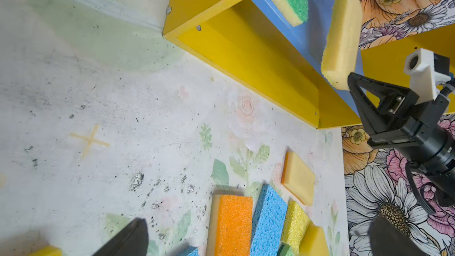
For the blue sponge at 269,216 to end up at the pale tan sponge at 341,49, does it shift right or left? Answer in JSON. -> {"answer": "right"}
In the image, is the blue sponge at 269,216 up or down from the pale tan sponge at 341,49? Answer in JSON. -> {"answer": "down"}
